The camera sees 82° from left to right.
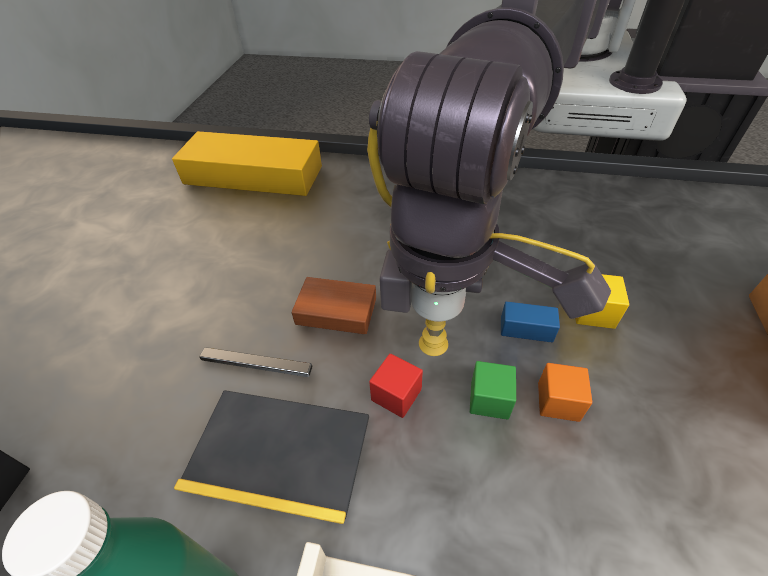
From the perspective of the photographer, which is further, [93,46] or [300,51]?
[300,51]

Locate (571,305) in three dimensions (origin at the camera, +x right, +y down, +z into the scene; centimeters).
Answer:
(11.3, 1.1, 26.6)

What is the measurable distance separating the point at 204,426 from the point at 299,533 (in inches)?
5.83

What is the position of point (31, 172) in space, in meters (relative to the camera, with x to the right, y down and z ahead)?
(-0.627, -0.205, 0.786)

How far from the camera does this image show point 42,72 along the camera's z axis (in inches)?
73.80

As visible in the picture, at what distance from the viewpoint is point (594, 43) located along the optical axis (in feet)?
2.866

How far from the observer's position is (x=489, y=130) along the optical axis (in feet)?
0.639

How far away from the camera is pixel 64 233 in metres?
0.668

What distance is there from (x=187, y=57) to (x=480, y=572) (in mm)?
3249

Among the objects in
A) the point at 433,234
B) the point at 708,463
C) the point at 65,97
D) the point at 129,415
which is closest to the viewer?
the point at 433,234

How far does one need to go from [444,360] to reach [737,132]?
823mm

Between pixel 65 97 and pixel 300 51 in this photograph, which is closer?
pixel 65 97

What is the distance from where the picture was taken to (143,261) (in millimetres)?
621

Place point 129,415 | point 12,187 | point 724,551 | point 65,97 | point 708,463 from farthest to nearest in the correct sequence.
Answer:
point 65,97 → point 12,187 → point 129,415 → point 708,463 → point 724,551

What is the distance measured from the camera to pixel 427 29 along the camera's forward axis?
122.00 inches

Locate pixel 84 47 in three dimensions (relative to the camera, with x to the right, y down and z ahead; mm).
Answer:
(-1395, -1120, 2060)

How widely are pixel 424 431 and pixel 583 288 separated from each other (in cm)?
24.6

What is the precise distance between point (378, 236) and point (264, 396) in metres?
0.283

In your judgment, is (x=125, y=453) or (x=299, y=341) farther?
(x=299, y=341)

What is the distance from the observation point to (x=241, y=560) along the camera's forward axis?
370 millimetres

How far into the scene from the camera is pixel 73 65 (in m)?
2.015

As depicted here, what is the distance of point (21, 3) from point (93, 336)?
202.2cm

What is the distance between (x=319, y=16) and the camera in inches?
124.75
